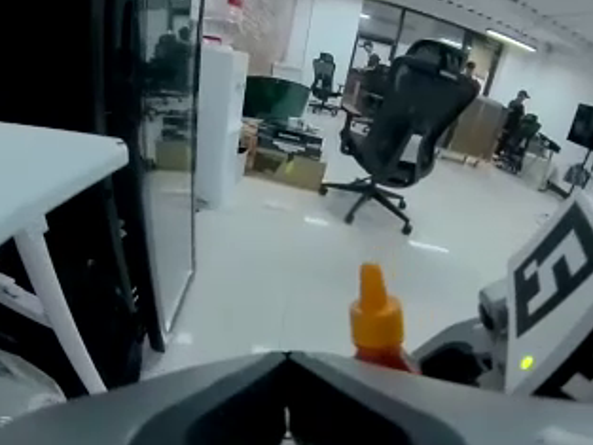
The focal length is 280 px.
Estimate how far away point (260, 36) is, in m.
2.89
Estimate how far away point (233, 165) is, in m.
1.67
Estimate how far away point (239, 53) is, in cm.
127.9
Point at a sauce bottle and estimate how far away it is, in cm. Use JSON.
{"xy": [377, 319], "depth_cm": 14.2}
